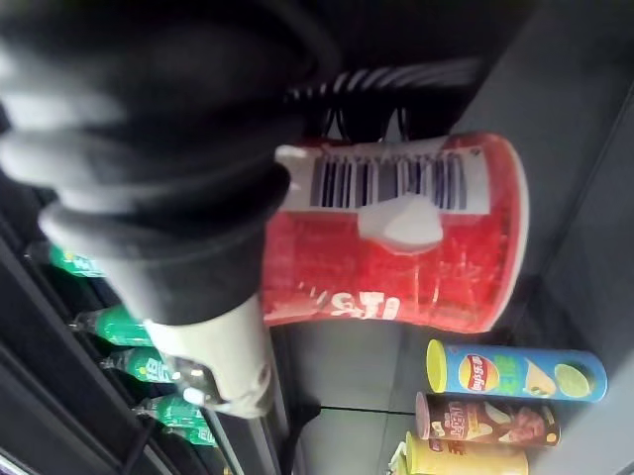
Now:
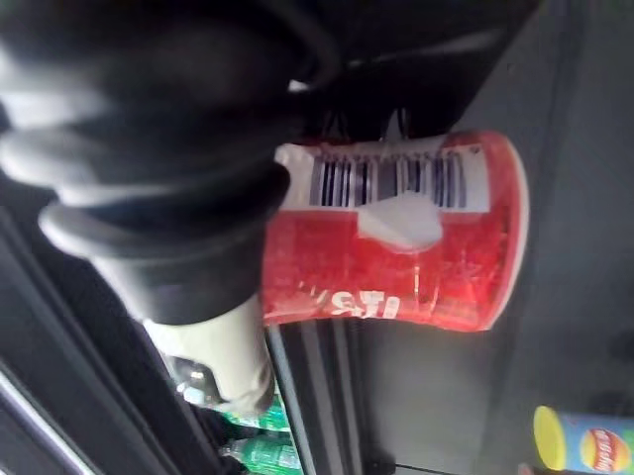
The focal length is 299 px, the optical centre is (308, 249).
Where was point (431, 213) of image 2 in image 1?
moved
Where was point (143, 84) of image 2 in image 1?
on the gripper
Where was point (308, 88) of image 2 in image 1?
on the gripper
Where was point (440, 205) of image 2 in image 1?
moved
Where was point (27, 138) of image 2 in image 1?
on the gripper
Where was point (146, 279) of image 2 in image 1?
on the gripper
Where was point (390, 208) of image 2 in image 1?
moved
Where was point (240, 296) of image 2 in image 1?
on the gripper
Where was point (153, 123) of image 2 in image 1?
on the gripper
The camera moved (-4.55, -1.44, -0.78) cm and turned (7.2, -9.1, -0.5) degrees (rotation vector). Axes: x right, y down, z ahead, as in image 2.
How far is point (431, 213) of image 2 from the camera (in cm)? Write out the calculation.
Same point in image 1: it moved, so can't triangulate
Depth by eye: about 7.8 cm
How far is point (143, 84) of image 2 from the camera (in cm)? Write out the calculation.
Same point in image 1: it moves with the camera, so can't triangulate
Depth by eye: about 4.2 cm
